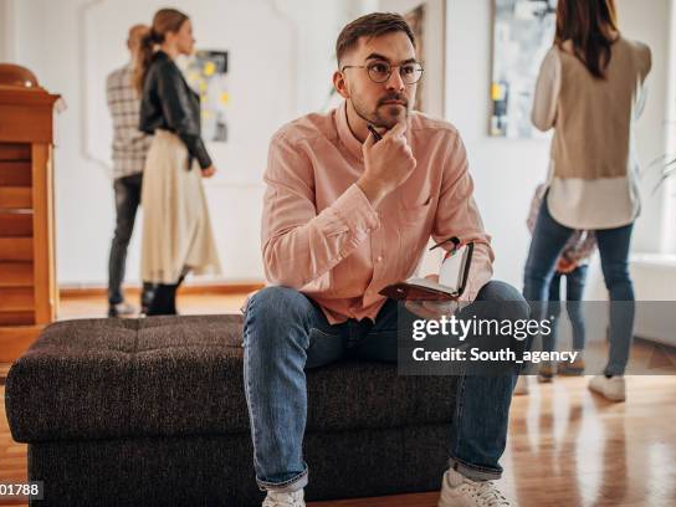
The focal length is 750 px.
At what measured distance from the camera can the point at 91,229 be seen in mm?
4884

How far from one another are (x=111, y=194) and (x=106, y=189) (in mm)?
44

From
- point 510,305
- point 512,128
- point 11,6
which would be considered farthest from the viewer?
point 11,6

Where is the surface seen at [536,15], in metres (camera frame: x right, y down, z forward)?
(0.89, -1.07, 3.40)

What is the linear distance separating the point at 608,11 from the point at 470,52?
104cm

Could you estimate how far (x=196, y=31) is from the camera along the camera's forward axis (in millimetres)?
4951

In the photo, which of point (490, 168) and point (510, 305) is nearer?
point (510, 305)

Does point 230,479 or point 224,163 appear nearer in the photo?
point 230,479

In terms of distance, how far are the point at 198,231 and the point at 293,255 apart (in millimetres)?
2188

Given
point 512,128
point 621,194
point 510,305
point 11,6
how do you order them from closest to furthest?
1. point 510,305
2. point 621,194
3. point 512,128
4. point 11,6

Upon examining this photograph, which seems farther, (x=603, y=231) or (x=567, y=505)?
(x=603, y=231)

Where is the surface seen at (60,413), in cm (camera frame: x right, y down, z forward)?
(-54, 31, 145)

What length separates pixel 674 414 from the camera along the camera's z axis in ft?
7.65

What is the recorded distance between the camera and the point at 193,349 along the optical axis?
1581 mm

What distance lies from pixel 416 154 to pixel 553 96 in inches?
41.3

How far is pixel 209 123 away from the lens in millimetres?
5029

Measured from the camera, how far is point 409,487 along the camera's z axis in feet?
5.47

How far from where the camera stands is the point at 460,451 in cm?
150

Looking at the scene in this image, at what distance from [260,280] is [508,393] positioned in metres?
3.86

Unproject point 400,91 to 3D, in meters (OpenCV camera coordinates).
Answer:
(0.12, -0.32, 1.48)

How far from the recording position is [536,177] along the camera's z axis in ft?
11.5

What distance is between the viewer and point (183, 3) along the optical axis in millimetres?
4910

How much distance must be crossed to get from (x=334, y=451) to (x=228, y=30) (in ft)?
13.0
